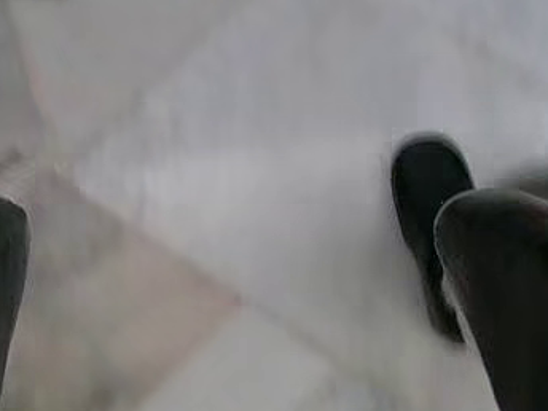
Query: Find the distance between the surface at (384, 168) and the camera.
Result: about 24.4 in
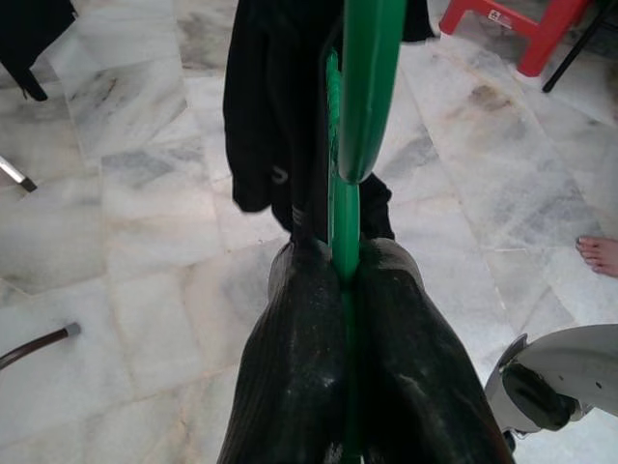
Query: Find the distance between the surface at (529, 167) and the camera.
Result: about 39.9 in
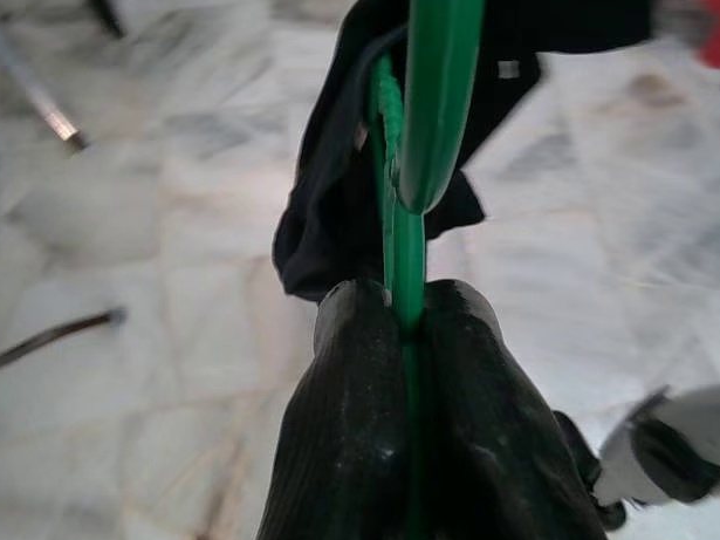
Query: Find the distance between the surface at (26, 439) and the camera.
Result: about 31.8 in
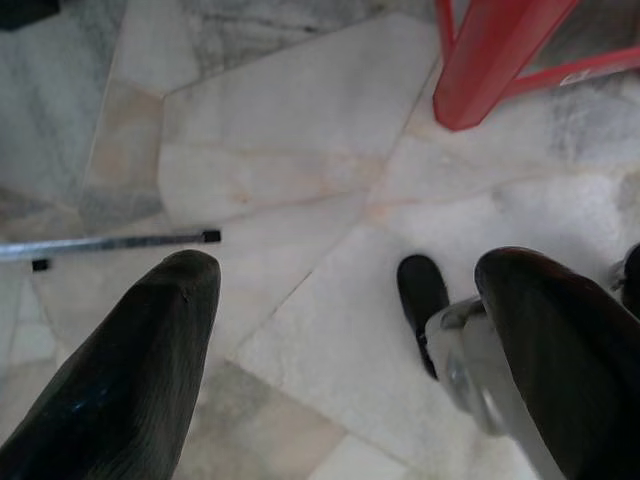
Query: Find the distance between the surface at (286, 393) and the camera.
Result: about 25.8 in
